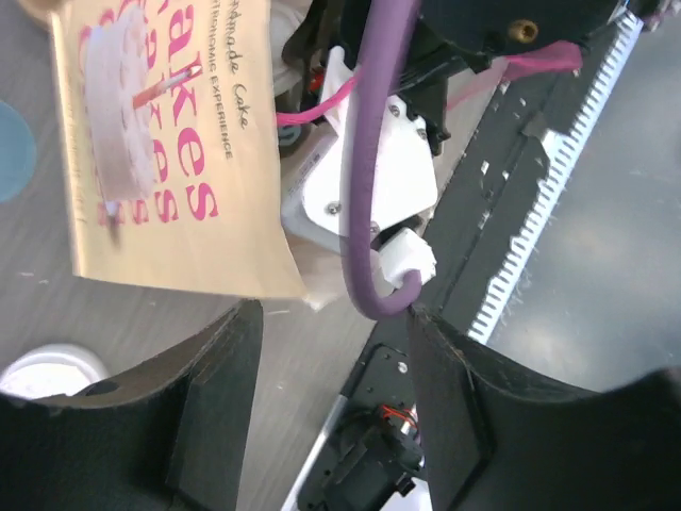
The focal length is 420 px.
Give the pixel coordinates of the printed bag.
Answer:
(161, 139)

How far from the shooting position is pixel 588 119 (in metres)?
0.490

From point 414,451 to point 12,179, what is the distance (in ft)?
1.408

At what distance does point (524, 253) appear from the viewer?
483 mm

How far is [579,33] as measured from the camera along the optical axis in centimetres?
8.4

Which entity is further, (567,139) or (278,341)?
(567,139)

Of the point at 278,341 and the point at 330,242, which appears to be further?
the point at 278,341

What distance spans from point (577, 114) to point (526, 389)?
518 millimetres

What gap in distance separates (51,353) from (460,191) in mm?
440

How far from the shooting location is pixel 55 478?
0.151 feet

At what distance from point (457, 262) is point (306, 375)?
0.206m

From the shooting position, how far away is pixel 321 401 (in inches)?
17.79

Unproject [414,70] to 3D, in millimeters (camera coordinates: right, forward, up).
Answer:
(30, 169, 76)

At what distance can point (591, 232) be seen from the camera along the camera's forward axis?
0.499 meters

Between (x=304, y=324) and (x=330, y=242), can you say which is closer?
(x=330, y=242)

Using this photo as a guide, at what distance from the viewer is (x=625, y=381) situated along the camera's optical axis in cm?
52.1

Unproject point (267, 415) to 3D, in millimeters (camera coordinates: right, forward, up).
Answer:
(-78, 441, -167)

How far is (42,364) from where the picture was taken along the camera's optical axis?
0.369 metres
